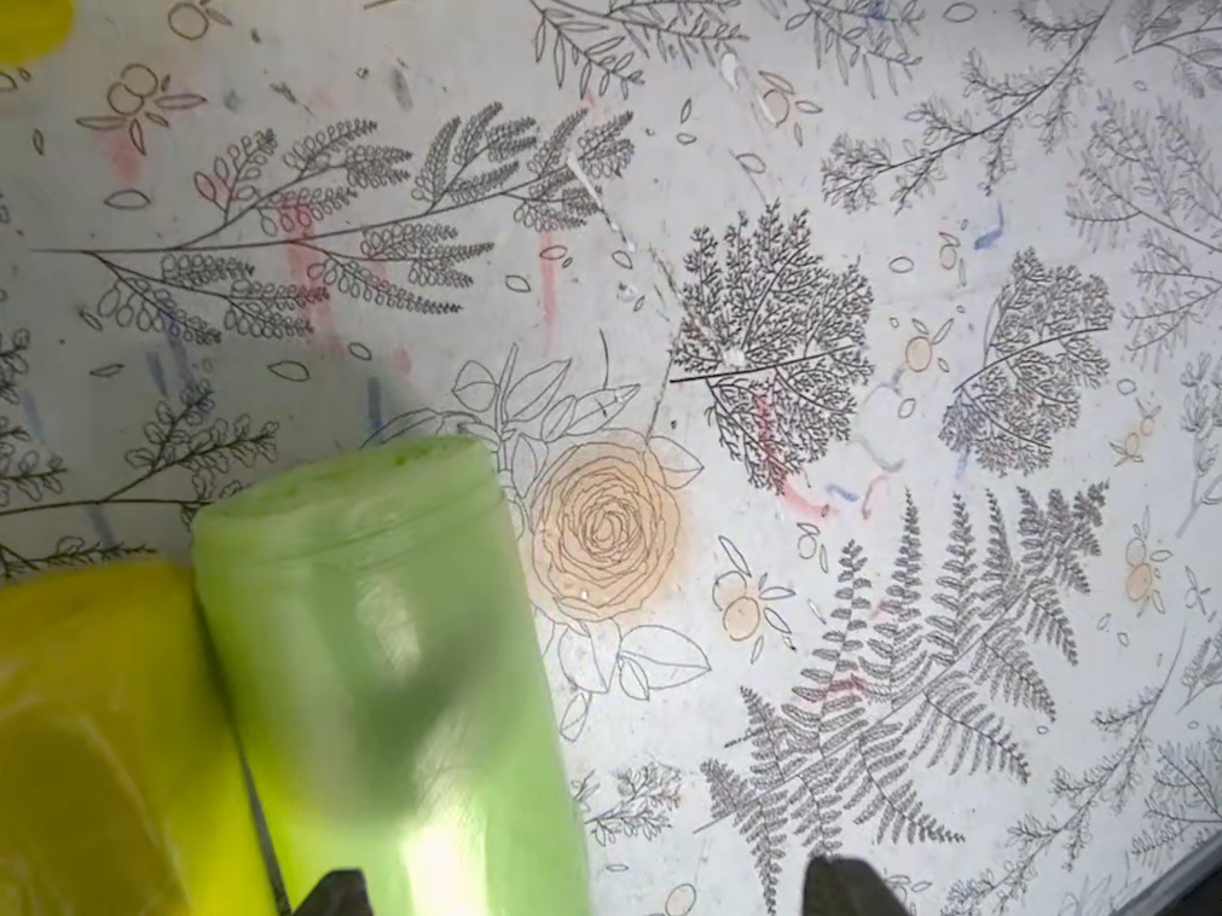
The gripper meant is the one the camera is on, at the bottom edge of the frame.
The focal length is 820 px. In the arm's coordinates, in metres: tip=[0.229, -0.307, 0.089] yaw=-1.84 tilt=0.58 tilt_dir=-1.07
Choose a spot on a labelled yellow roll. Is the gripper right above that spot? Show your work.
Labelled yellow roll: pixel (0, 759)
Going straight down, the gripper lands at: (482, 756)
Error right in the picture ≈ -0.061 m
Error up in the picture ≈ 0.015 m
Picture right, in the arm's axes = (cos(yaw), sin(yaw)) = (cos(-1.84), sin(-1.84)) = (-0.266, -0.964)
Picture up, in the arm's axes = (-sin(yaw), cos(yaw)) = (0.964, -0.266)
Move = error right × picture right + error up × picture up = -0.061 × (-0.266, -0.964) + 0.015 × (0.964, -0.266) = (0.031, 0.055) m
Goal = tip + move = (0.229, -0.307) + (0.031, 0.055) = (0.260, -0.252) m
Distance to move = √(0.031² + 0.055²) = 0.063 m
Lined up (within 0.02 m)? 0.063 ≥ 0.02, so no
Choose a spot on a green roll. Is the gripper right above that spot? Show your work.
Green roll: pixel (364, 593)
Going straight down, the gripper lands at: (482, 756)
Error right in the picture ≈ -0.018 m
Error up in the picture ≈ 0.028 m
Picture right, in the arm's axes = (cos(yaw), sin(yaw)) = (cos(-1.84), sin(-1.84)) = (-0.266, -0.964)
Picture up, in the arm's axes = (-sin(yaw), cos(yaw)) = (0.964, -0.266)
Move = error right × picture right + error up × picture up = -0.018 × (-0.266, -0.964) + 0.028 × (0.964, -0.266) = (0.032, 0.010) m
Goal = tip + move = (0.229, -0.307) + (0.032, 0.010) = (0.261, -0.297) m
Distance to move = √(0.032² + 0.010²) = 0.034 m
Lined up (within 0.02 m)? 0.034 ≥ 0.02, so no
